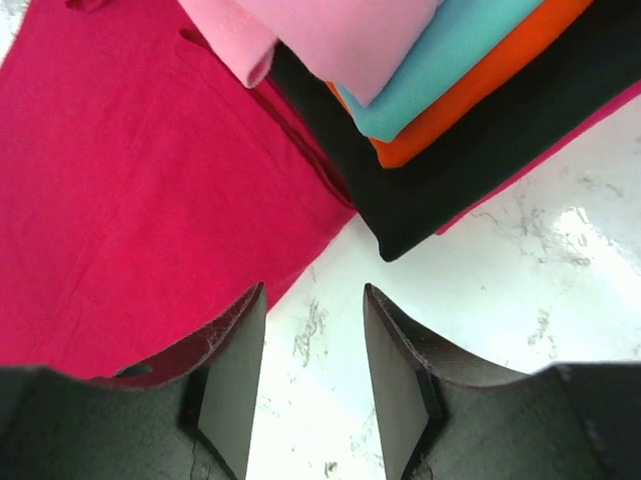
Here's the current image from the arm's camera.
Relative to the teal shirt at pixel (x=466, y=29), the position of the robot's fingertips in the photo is lower.
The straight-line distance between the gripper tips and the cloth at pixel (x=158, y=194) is 0.16 metres.
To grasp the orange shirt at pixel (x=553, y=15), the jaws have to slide right.
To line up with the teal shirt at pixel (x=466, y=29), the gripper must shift right.
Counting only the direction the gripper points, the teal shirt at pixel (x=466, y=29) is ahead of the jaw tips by 0.04 metres.
